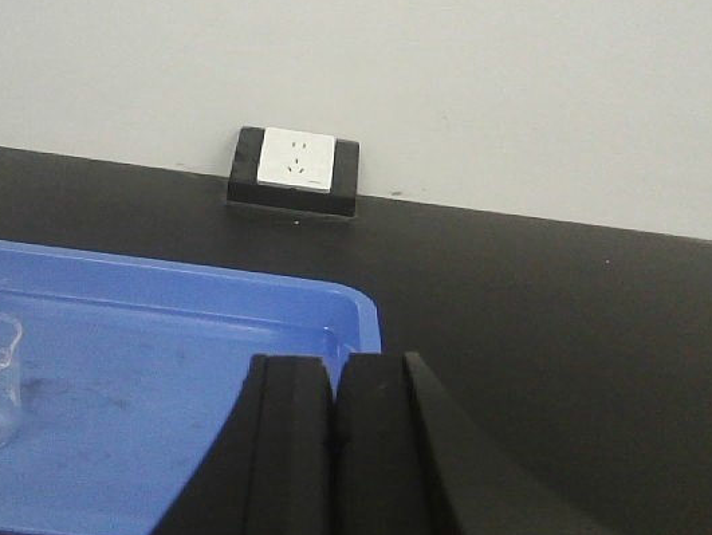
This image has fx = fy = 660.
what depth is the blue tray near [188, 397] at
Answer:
The depth is 413 mm.
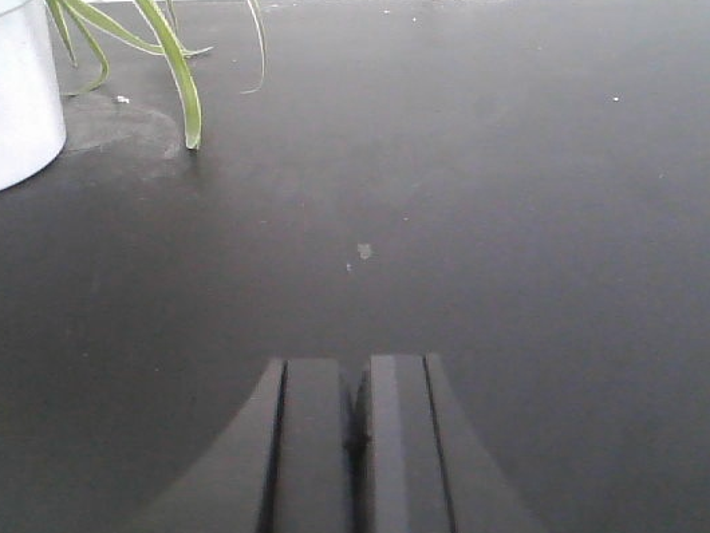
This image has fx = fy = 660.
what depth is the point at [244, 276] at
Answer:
The depth is 350 mm.
